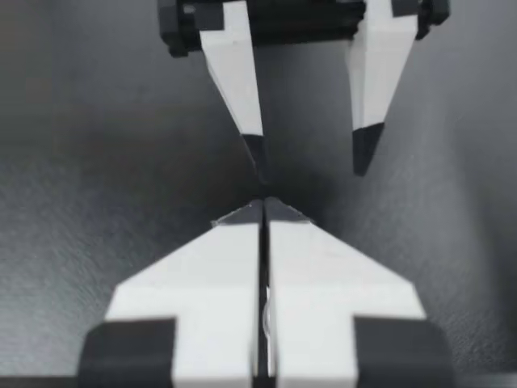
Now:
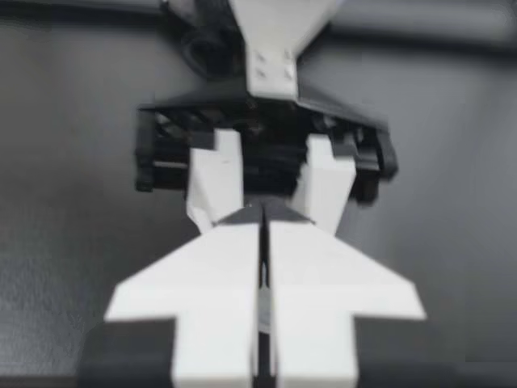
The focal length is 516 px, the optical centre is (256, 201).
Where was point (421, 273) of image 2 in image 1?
[497, 219]
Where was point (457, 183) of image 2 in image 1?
out of view
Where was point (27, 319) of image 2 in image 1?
[51, 316]
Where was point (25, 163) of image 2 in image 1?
[29, 134]
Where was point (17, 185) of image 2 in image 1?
[24, 161]
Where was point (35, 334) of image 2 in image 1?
[62, 332]
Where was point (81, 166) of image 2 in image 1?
[91, 131]
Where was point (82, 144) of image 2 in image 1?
[90, 104]
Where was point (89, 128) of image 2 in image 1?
[95, 84]
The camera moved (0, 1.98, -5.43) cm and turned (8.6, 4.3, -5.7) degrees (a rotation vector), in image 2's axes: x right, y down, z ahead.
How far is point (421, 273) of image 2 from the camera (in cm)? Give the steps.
Match in image 1: (497, 219)
Lens distortion: small
Corrected for the turn = (497, 219) rotated by (-8.6, -4.3, 5.7) degrees = (449, 318)
Shift in y = 318 - 273 = 45 px
Pixels from centre = 318 - 201 = 117 px
Depth = (focal length · move down - pixels from centre · move ahead) / shift = (516 · 1.98 - 117 · (-5.43)) / 45 = (1021.68 - (-635.31)) / 45 = 1656.99 / 45 = 36.8 cm
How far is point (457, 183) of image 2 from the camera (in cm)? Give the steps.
Match in image 1: out of view, so can't triangulate
Depth ≈ 43.0 cm
